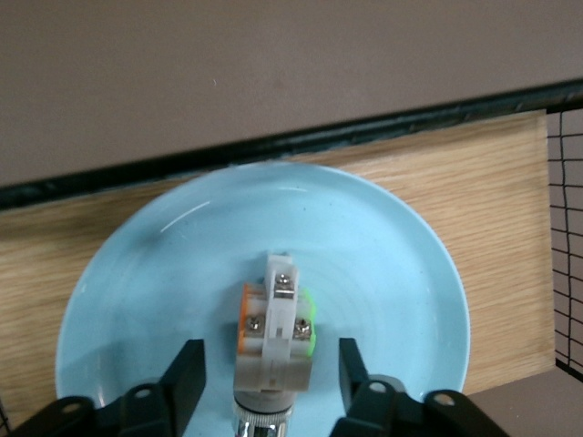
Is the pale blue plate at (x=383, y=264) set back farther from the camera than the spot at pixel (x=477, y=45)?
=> Nope
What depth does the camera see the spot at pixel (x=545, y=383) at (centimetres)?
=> The depth is 42.0 centimetres.
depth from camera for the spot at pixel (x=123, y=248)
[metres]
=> Close to 0.144 metres.
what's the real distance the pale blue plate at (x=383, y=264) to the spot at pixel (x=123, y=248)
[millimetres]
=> Just about 119 millimetres.
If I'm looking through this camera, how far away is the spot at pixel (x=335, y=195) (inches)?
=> Approximately 6.3 inches.
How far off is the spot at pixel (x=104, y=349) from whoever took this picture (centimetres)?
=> About 15.6 centimetres.
